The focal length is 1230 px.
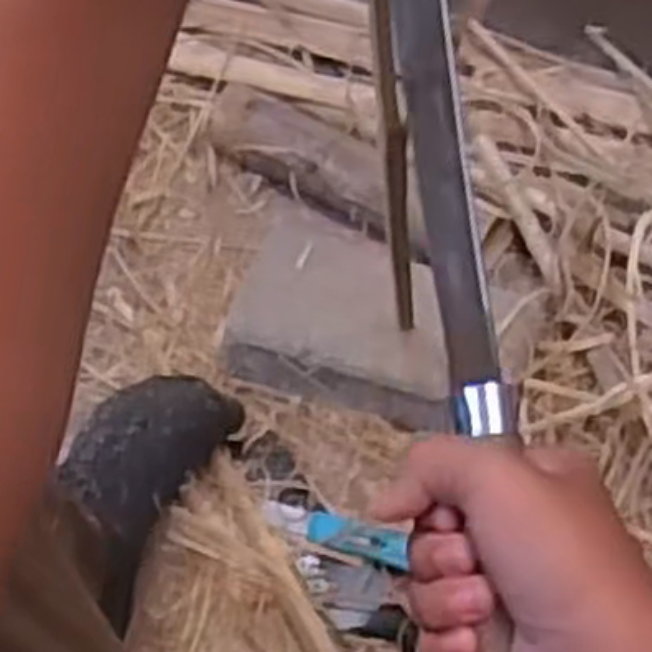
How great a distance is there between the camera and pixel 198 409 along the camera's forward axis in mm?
826

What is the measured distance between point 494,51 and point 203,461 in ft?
1.346

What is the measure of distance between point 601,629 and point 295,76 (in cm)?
71.1

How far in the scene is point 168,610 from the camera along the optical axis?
2.634 ft

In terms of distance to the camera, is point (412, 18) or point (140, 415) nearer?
point (412, 18)

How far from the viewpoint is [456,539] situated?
0.428 m

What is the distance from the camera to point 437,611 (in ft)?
1.408

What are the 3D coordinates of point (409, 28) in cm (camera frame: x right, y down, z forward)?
(3.4, -12.0, 50.3)

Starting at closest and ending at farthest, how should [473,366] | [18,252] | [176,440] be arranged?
[18,252]
[473,366]
[176,440]

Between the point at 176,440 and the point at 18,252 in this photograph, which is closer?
the point at 18,252

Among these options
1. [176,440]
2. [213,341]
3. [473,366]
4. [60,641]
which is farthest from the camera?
[213,341]

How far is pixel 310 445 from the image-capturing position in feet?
2.778

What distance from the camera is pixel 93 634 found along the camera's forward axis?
1.321 feet

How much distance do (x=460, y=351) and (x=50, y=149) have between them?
0.250 m

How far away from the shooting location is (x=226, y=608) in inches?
31.50

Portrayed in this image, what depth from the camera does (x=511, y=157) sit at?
0.927m

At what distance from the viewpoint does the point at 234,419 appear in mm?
863

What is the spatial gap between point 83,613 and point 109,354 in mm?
500

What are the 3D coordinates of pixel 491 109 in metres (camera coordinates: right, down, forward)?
(0.129, -0.168, 0.962)

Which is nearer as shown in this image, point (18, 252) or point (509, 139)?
point (18, 252)

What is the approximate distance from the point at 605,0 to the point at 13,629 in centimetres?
71.7

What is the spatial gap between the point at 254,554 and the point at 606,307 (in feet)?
1.002

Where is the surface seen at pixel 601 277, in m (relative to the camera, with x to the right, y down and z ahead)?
(0.198, -0.035, 0.878)
